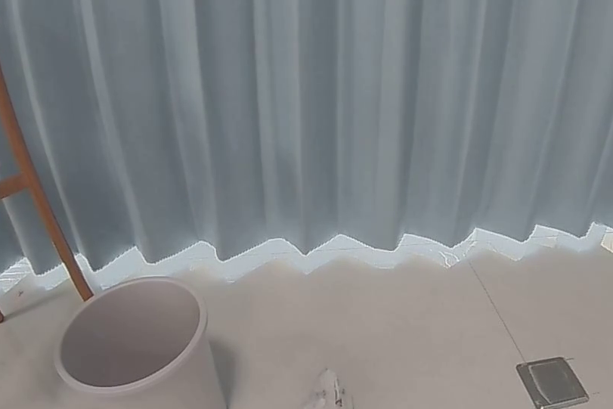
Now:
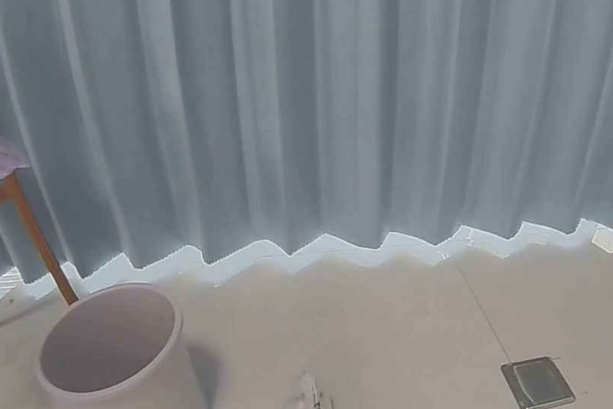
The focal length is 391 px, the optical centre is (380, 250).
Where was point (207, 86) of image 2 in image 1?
[228, 82]
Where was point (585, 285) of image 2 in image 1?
[596, 288]
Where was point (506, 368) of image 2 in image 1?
[521, 368]
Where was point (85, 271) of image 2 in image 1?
[96, 263]
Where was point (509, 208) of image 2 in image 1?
[524, 210]
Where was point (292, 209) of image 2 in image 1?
[309, 207]
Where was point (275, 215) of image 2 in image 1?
[291, 213]
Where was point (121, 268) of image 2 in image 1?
[133, 262]
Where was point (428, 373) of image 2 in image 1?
[445, 371]
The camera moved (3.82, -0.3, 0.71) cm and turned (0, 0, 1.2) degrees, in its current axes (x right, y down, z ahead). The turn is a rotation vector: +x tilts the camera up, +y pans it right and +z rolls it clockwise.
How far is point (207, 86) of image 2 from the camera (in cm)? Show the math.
Same point in image 1: (228, 82)
Lens distortion: too large to triangulate
Depth by eye ~ 78.3 cm
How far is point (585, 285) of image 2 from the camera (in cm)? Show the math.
Same point in image 1: (596, 288)
Lens distortion: too large to triangulate
Depth by eye ~ 93.9 cm
